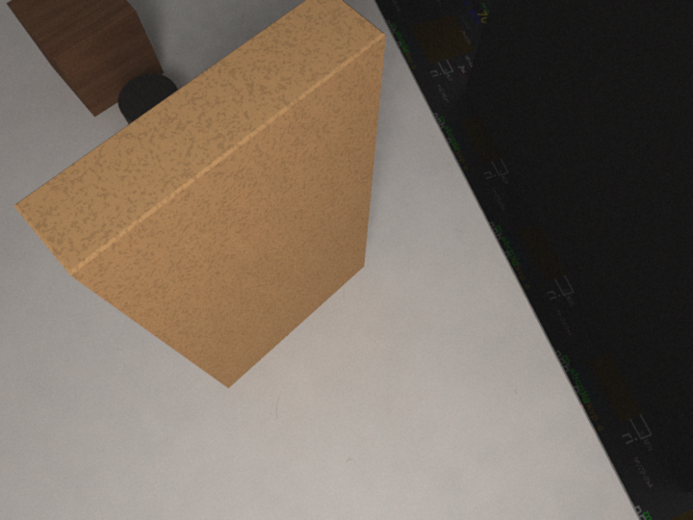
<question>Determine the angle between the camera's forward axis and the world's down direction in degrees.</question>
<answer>21</answer>
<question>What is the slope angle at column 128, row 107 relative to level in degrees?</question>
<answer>0</answer>
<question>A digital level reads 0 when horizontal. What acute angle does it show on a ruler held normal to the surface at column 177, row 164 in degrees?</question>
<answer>90</answer>
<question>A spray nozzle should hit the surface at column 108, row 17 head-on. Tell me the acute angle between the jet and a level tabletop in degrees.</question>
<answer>90</answer>
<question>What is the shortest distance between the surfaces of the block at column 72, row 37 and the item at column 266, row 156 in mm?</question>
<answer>193</answer>
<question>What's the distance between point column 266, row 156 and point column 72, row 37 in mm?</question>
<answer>267</answer>
